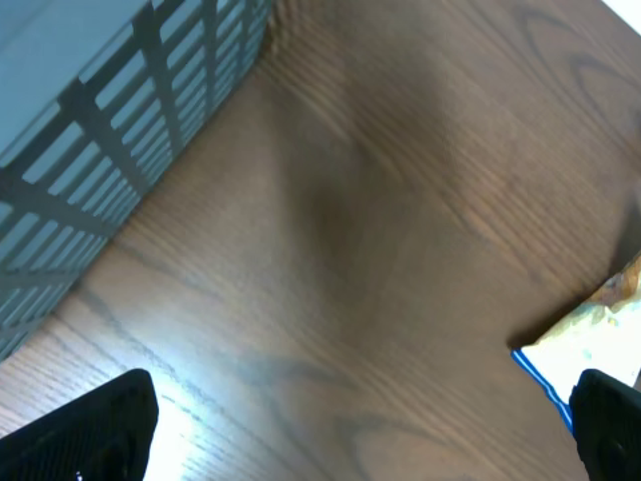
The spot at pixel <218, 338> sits 36.5 centimetres from the camera.
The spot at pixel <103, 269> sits 35.7 centimetres from the camera.
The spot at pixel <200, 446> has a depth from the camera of 35.3 centimetres.
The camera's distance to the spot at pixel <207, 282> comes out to 36.9 centimetres.
